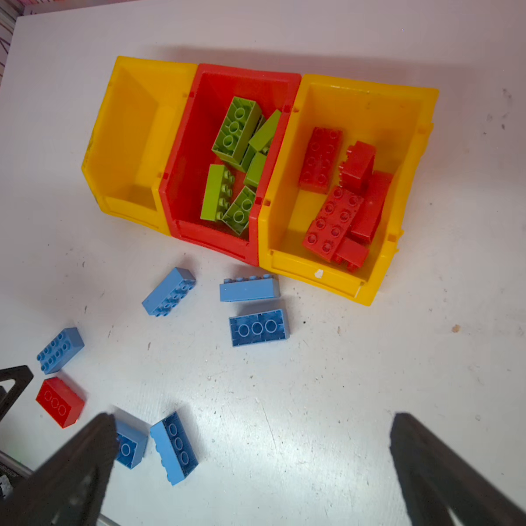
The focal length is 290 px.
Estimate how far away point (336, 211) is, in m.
0.283
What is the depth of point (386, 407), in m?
0.299
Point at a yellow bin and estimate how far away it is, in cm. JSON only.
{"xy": [384, 115], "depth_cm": 28.1}
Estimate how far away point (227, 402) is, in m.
0.353
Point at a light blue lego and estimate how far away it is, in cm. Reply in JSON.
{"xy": [65, 344], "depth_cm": 41.4}
